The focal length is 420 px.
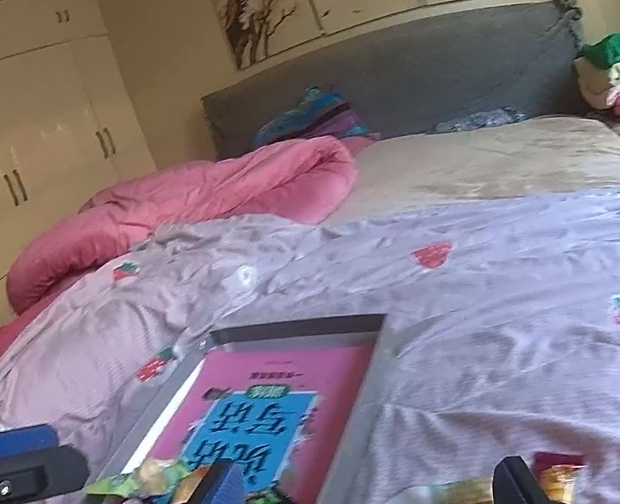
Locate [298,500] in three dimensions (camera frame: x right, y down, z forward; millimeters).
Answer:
(-12, 167, 246)

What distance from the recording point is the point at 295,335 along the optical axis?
16.79 inches

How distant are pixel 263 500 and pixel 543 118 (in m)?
1.829

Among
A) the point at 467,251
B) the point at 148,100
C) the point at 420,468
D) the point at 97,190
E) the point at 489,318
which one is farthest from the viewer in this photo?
the point at 148,100

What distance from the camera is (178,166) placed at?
1208mm

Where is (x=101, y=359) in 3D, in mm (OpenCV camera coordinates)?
(-295, 130, 510)

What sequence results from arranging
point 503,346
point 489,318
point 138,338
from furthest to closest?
point 138,338, point 489,318, point 503,346

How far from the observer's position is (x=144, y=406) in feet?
1.436

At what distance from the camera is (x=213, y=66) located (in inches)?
101.36

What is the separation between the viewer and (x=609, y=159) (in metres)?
0.777

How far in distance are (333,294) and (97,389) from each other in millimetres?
345

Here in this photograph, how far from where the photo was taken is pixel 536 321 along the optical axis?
326 mm

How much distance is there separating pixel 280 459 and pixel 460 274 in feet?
0.959

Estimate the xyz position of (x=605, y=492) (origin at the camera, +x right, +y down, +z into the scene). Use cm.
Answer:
(16.8, 12.8, 16.0)

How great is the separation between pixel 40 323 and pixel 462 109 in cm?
194.1

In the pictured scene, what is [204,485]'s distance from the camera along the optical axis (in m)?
0.092

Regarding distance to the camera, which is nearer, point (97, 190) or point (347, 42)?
point (347, 42)

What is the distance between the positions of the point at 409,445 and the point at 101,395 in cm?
42.9

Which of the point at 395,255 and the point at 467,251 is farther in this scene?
the point at 395,255

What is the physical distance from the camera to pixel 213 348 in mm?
472

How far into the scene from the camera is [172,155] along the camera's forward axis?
2.968m

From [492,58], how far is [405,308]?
6.020 feet

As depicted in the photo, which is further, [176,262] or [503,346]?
[176,262]
